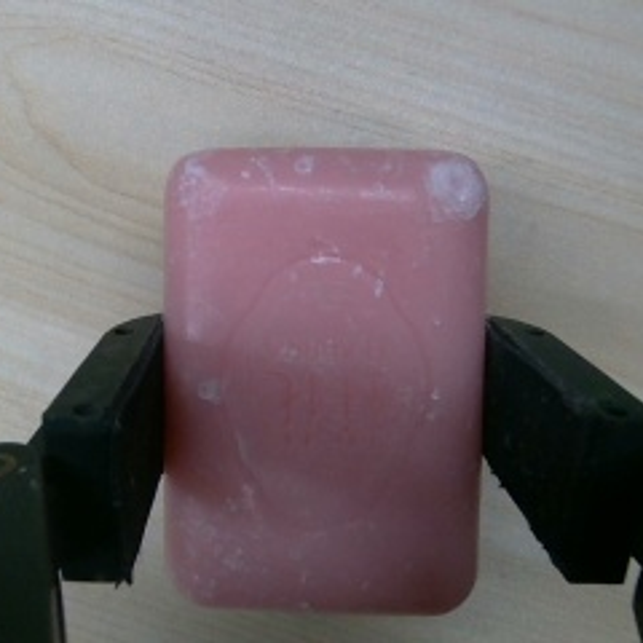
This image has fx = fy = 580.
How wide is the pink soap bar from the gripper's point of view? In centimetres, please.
roughly 4.7cm
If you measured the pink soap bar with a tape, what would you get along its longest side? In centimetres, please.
roughly 6.8cm
